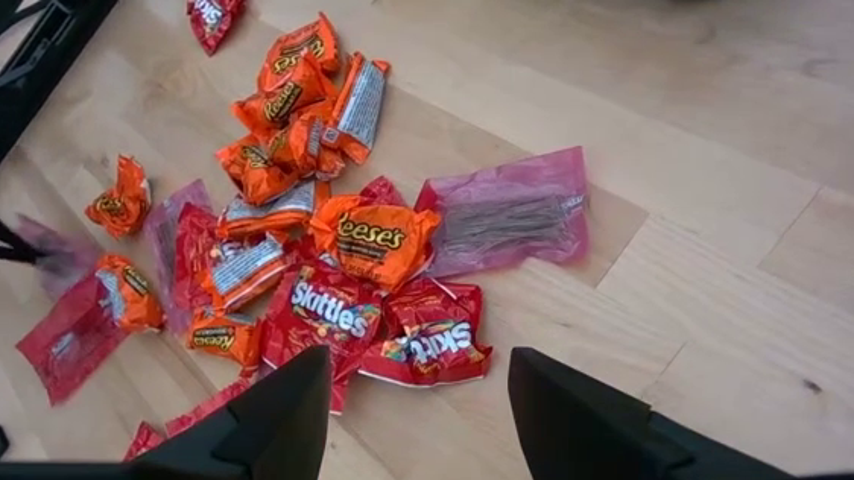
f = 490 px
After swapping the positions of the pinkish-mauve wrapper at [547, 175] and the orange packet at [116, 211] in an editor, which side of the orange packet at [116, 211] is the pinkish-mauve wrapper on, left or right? left
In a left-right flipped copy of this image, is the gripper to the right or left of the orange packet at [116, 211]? left
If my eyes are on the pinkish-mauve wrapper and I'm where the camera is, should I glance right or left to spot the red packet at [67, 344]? left
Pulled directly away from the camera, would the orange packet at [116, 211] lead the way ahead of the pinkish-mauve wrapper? yes
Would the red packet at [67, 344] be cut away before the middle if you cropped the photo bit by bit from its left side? yes
